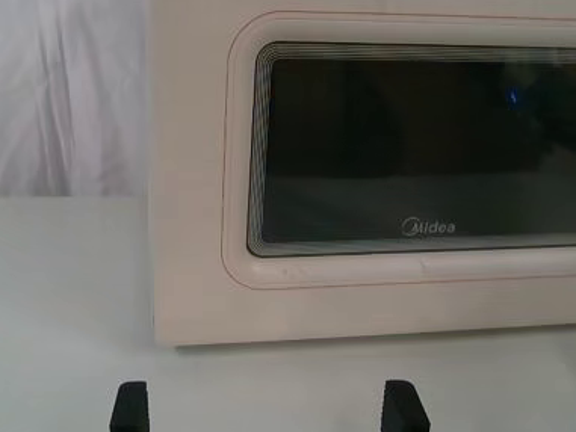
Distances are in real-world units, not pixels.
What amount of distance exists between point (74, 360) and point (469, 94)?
0.945 ft

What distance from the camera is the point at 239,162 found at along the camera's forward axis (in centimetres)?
32.4

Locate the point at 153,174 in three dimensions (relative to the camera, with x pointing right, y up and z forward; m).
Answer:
(-0.072, 0.022, 0.314)

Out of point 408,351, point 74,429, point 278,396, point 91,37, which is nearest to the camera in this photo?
point 74,429

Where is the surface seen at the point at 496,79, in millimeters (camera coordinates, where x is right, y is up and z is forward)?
(116, 77, 344)

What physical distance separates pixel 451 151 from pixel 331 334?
5.30 inches

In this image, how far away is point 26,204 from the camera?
585 millimetres

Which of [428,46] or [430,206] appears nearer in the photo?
[428,46]

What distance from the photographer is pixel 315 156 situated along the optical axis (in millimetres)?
339

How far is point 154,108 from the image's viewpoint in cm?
29.9

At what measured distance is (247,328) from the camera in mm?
370

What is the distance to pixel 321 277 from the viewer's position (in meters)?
0.367

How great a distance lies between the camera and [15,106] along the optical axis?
24.70 inches

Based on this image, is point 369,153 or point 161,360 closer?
point 369,153

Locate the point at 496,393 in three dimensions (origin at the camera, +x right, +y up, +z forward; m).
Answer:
(0.124, -0.106, 0.373)

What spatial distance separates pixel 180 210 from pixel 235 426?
123mm

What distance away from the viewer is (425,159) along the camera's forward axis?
357 mm

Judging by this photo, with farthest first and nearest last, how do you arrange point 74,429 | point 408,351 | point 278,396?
1. point 408,351
2. point 278,396
3. point 74,429

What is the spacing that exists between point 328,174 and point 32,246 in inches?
11.69

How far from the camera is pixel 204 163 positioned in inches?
12.50

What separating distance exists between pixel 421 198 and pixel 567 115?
0.098 m
